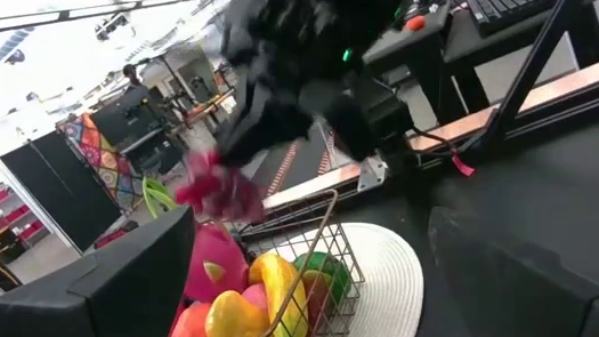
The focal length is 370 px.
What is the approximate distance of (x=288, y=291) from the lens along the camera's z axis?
36.4cm

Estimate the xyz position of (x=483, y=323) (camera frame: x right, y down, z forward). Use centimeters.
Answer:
(4.1, 3.5, 8.6)

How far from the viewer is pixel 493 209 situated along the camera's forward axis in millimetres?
468

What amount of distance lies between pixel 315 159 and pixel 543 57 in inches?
108.33

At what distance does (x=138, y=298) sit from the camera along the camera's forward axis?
0.072 meters

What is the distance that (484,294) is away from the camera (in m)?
0.086

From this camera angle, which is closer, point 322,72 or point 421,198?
point 322,72

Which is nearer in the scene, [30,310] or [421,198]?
[30,310]

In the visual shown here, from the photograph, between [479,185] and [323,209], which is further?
[323,209]

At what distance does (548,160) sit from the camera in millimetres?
491

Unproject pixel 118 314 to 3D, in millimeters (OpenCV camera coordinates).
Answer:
(-32, 26, 65)

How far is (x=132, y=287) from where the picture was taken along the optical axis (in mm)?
70

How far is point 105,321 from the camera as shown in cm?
6.1

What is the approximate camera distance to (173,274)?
0.089m

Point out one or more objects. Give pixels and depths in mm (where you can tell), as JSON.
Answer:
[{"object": "basket", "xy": [306, 239]}, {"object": "grapes", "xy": [215, 191], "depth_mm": 315}]

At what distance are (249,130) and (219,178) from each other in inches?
2.06

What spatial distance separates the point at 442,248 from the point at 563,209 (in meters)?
0.398

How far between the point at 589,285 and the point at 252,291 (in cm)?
38.8
